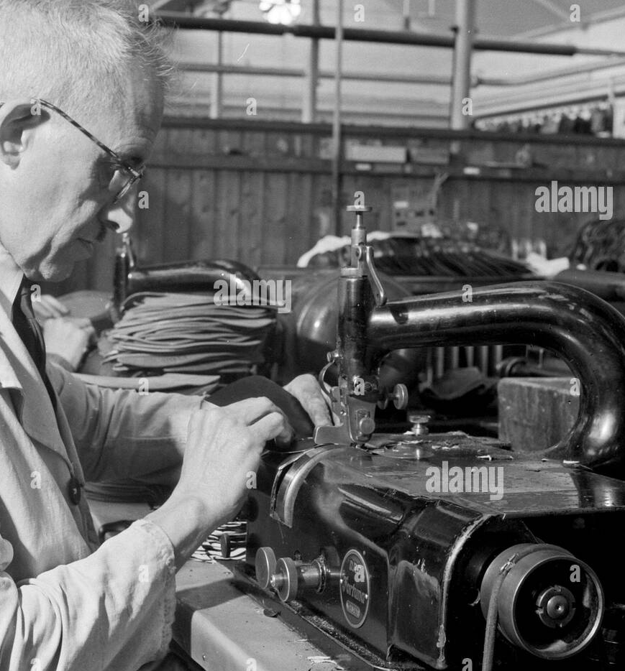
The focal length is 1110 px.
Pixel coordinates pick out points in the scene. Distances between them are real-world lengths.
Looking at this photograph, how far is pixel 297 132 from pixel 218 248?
0.85m

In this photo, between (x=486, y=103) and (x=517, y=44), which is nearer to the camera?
(x=517, y=44)

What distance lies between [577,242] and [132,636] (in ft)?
17.8

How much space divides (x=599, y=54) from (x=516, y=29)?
16.2 ft

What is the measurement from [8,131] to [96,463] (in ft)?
2.15

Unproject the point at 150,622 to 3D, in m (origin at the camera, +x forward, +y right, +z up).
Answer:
(1.15, -0.17, -0.30)

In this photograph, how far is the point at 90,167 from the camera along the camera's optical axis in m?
1.23

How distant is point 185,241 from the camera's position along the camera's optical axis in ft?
20.1

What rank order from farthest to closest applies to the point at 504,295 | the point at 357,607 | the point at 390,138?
the point at 390,138 > the point at 504,295 > the point at 357,607

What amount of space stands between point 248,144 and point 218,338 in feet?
14.1

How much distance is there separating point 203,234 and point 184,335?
159 inches

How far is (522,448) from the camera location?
185 centimetres

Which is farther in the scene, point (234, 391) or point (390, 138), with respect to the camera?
point (390, 138)

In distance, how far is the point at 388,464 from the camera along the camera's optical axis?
129 cm

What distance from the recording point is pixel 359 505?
117cm

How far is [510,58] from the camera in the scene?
1691cm

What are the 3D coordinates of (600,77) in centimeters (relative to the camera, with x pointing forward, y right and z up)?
(1399, 358, 322)

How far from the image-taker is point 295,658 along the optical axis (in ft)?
3.94

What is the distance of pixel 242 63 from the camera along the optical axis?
14.4 m

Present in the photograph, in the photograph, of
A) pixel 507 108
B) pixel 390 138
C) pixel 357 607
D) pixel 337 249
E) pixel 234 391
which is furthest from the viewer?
pixel 507 108

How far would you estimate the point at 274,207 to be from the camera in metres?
6.23

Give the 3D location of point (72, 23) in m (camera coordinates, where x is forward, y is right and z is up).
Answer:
(1.20, -0.26, 0.34)

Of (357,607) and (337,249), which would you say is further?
(337,249)
